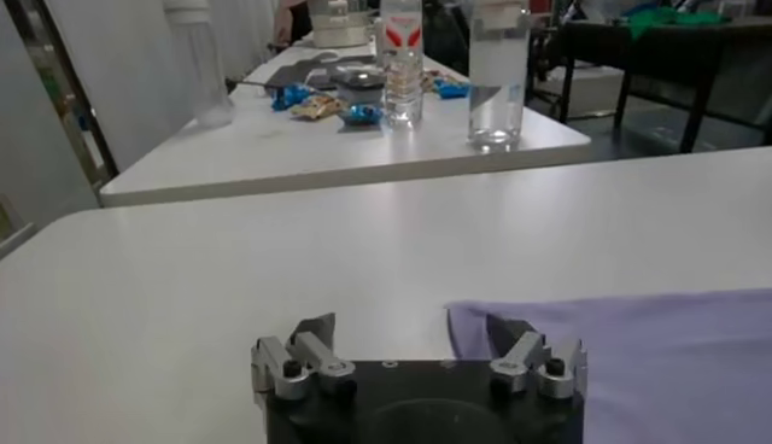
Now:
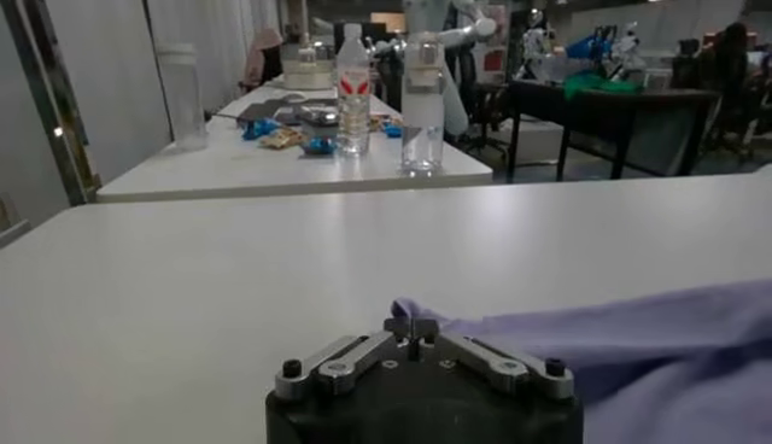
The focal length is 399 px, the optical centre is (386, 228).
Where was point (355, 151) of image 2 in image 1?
[405, 119]
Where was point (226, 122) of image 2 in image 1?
[253, 90]
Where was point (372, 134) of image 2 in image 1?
[424, 96]
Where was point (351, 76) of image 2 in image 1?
[399, 24]
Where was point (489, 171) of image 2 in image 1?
[587, 142]
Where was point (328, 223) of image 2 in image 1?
[388, 231]
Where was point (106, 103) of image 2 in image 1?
[134, 75]
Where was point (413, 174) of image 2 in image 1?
[486, 149]
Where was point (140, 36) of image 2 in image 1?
out of view
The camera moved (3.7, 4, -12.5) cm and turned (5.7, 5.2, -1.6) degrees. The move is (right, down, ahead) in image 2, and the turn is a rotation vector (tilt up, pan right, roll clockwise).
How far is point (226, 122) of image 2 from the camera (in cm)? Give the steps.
In image 1: (253, 90)
Lens distortion: small
With the camera's turn undone = (253, 90) rotated by (-5.7, -5.2, 1.6) degrees = (219, 125)
Parallax in x = 219 - 226 = -7 px, too small to triangulate
Estimated depth ≈ 107.8 cm
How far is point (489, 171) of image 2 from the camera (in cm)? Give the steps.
In image 1: (587, 142)
Lens distortion: small
With the camera's turn undone = (587, 142) rotated by (-5.7, -5.2, 1.6) degrees = (542, 190)
Parallax in x = 542 - 489 = 53 px
Pixels from centre = 542 - 386 = 156 px
Depth = (focal length · move right - pixels from centre · move ahead) / parallax = (399 · 3.7 - 156 · (-12.5)) / 53 = (1476.3 - (-1950)) / 53 = 3426.3 / 53 = 64.6 cm
